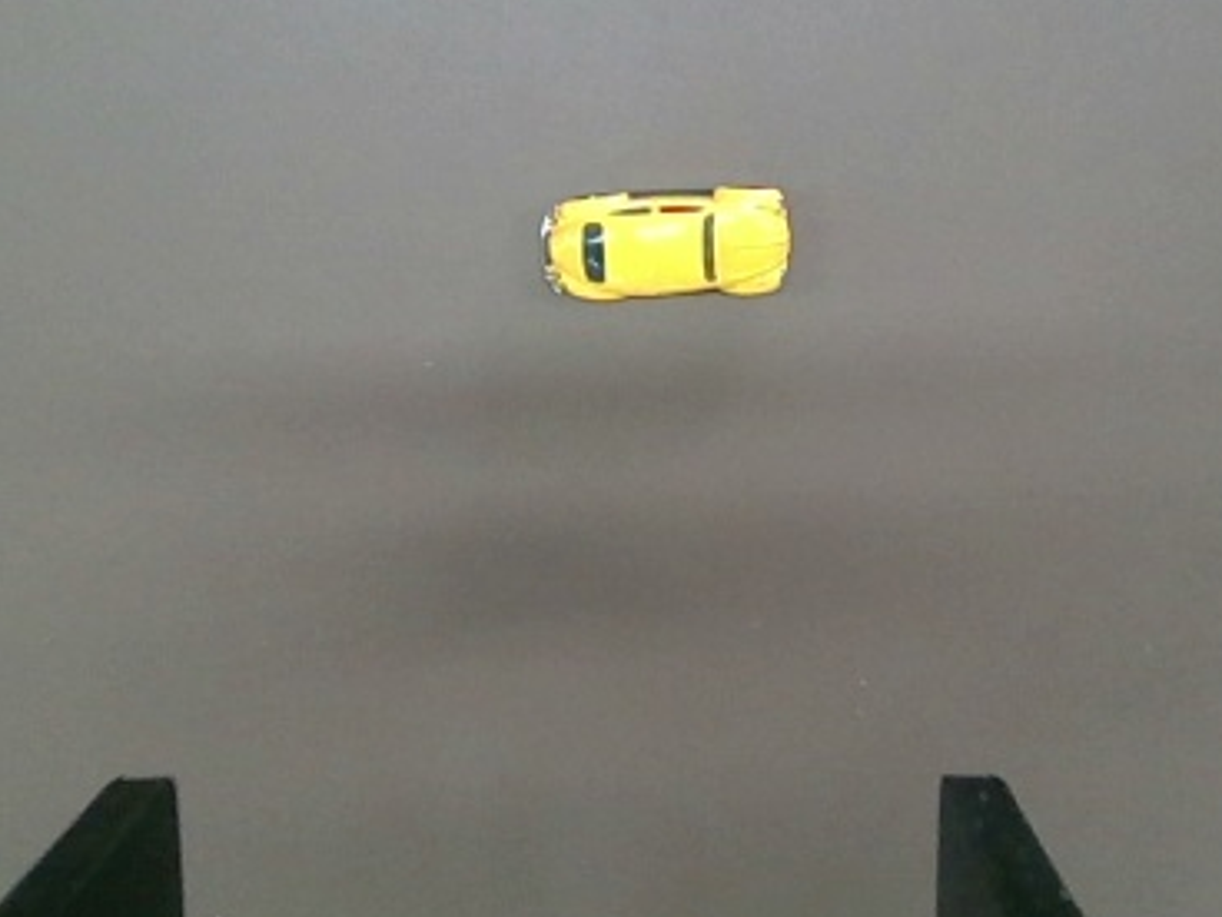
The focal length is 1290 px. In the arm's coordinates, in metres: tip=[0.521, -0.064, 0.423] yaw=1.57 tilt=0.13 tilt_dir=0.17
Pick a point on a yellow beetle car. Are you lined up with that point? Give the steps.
Yellow beetle car: at (629, 244)
Spot straight below the gripper: (599, 257)
Gap right in the picture ≈ 0.013 m
Gap up in the picture ≈ 0.005 m
Picture right, in the arm's axes = (cos(yaw), sin(yaw)) = (cos(1.57), sin(1.57)) = (0.001, 1.000)
Picture up, in the arm's axes = (-sin(yaw), cos(yaw)) = (-1.000, 0.001)
Move = gap right · picture right + gap up · picture up = 0.013 · (0.001, 1.000) + 0.005 · (-1.000, 0.001) = (-0.005, 0.013) m
Target = tip + move = (0.521, -0.064) + (-0.005, 0.013) = (0.516, -0.051) m
Distance to move = √((-0.005)² + 0.013²) = 0.014 m
Lined up (within 0.02 m)? 0.014 < 0.02, so yes
